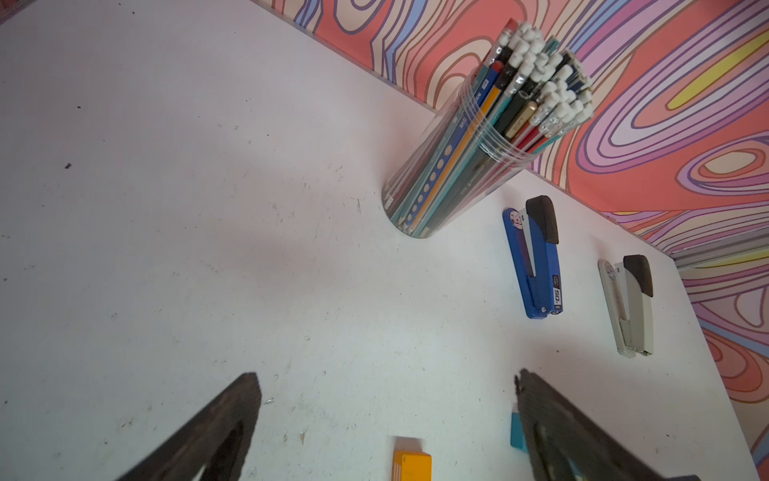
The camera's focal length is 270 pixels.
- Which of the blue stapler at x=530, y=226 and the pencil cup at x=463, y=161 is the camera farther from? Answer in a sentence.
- Checking the blue stapler at x=530, y=226 against the pencil cup at x=463, y=161, the farther from the camera turns out to be the blue stapler.
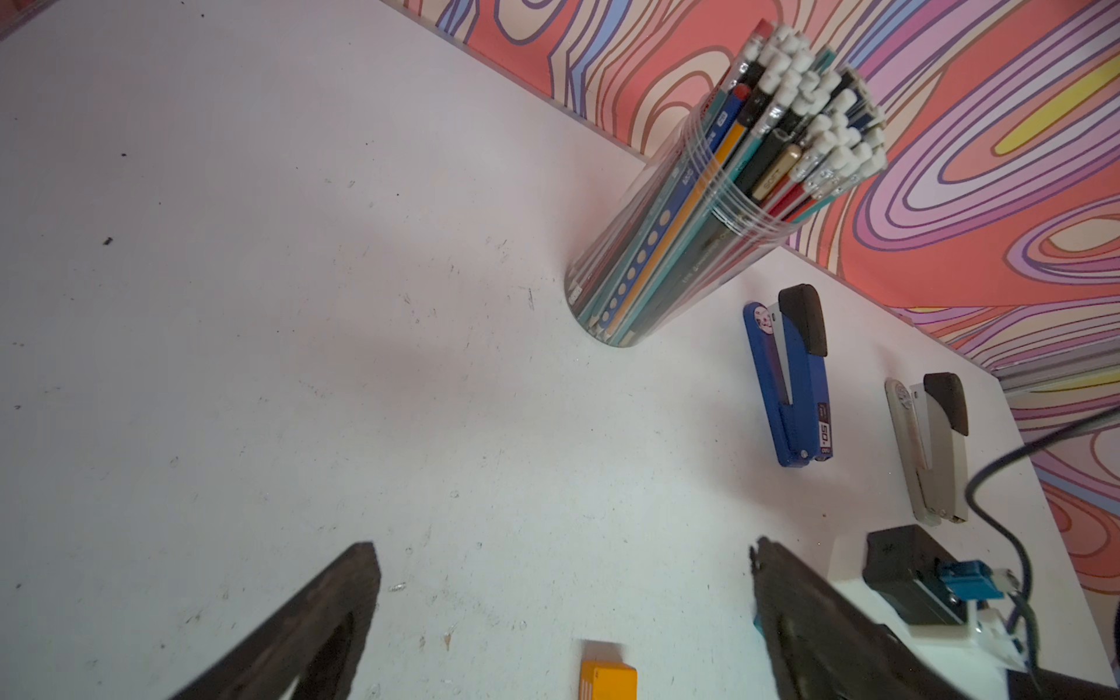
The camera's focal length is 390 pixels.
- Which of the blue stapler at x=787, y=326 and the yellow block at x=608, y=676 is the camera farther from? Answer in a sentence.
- Checking the blue stapler at x=787, y=326 against the yellow block at x=608, y=676, the farther from the camera turns out to be the blue stapler.
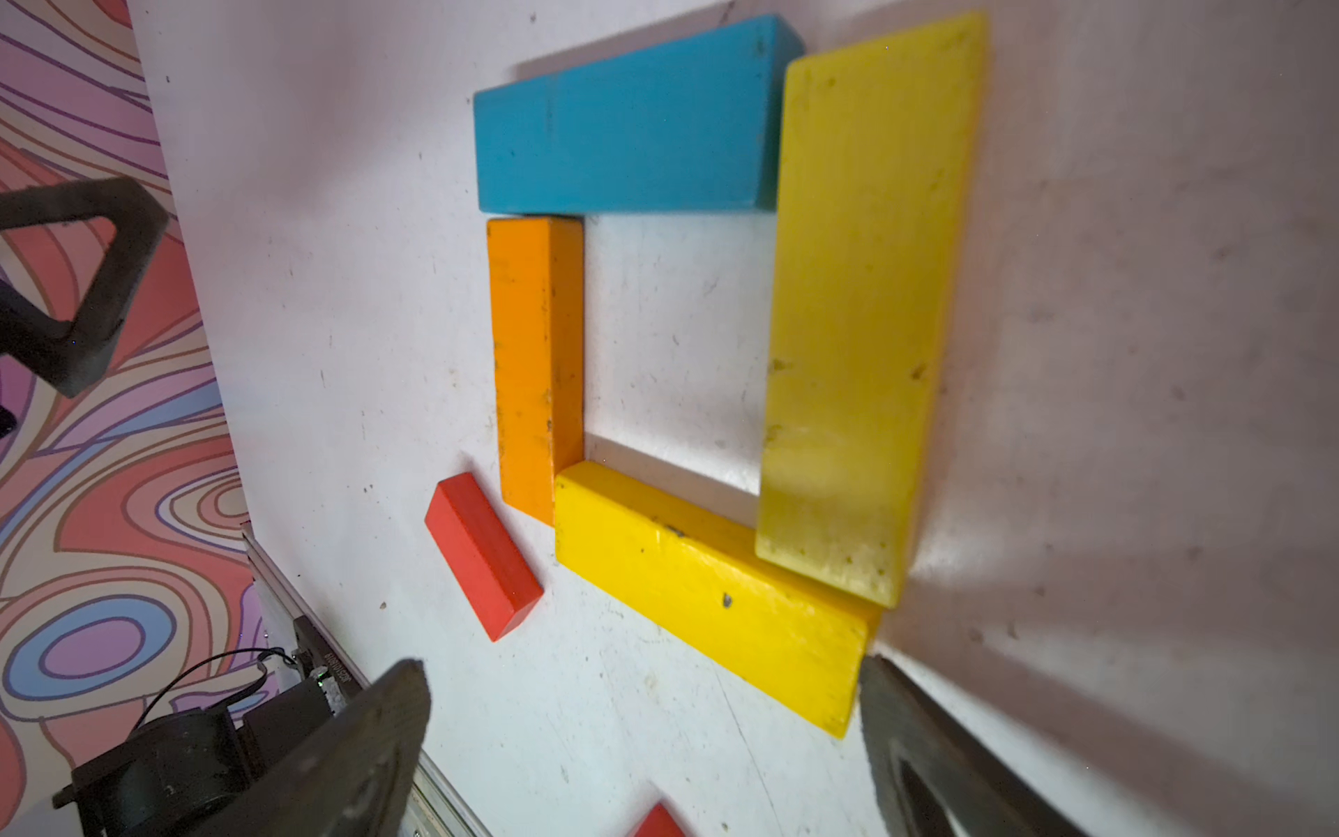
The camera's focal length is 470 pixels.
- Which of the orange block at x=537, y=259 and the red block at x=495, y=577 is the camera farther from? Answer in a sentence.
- Checking the orange block at x=537, y=259 against the red block at x=495, y=577, the farther from the camera turns out to be the red block.
